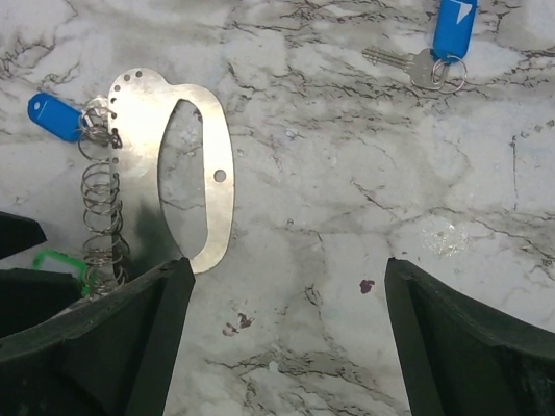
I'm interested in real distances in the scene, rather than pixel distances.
Q: How far from the spot at pixel 318,386 is the spot at pixel 462,413? Roughly is fine.
A: About 179 mm.
Q: Nearer to camera: the spot at pixel 56,160, or the spot at pixel 394,109?
A: Pretty sure it's the spot at pixel 394,109.
Q: In this image, is the spot at pixel 186,48 over 700 mm away from the camera?
A: No
